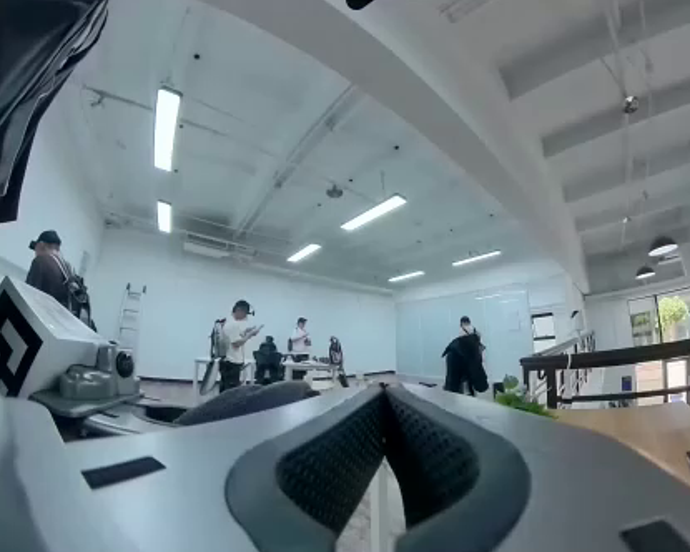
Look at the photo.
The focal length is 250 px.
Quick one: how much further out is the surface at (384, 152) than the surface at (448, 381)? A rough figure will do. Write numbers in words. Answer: Sixty centimetres.
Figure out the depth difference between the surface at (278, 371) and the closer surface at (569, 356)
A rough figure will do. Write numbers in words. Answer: Three hundred two centimetres.
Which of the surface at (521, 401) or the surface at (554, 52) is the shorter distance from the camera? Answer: The surface at (521, 401).
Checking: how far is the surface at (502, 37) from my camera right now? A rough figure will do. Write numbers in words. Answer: One hundred thirty-three centimetres.
